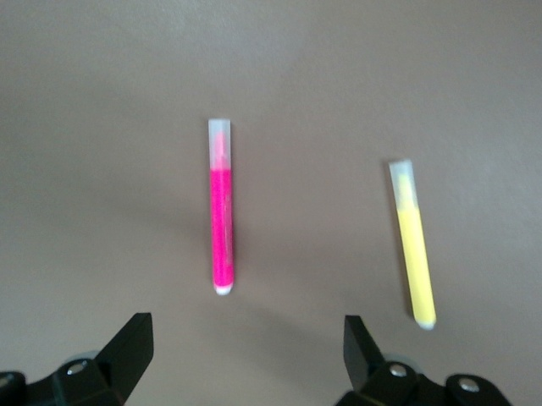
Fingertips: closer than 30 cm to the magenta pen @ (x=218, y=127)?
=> Yes.
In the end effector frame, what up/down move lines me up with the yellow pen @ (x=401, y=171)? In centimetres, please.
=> Up: 7.5 cm.
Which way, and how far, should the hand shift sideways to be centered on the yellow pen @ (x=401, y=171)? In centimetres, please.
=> Right: 10.4 cm.
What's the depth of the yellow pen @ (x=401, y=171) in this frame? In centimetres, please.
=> Around 23.5 cm.
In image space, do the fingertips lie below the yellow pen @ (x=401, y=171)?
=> Yes.
